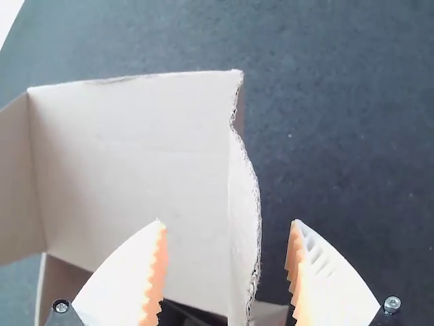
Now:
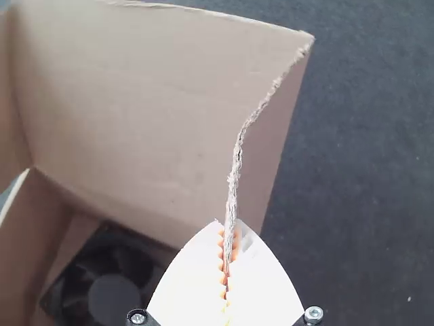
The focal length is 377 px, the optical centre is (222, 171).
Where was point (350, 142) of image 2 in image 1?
[375, 130]
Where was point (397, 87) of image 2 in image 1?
[418, 50]
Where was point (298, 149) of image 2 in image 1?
[319, 152]
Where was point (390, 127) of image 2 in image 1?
[418, 99]
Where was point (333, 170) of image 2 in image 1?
[361, 167]
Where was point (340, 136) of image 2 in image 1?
[363, 125]
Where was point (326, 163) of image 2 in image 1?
[352, 160]
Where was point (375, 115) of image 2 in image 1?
[399, 89]
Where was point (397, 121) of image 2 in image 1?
[424, 90]
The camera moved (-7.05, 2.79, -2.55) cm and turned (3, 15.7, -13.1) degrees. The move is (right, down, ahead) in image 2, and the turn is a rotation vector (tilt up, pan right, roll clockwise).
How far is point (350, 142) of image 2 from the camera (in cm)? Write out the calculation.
In image 1: (375, 130)
Lens distortion: too large to triangulate
Depth ≈ 32.4 cm
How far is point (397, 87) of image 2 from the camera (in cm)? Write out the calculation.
In image 1: (418, 50)
Lens distortion: too large to triangulate
Depth ≈ 34.6 cm
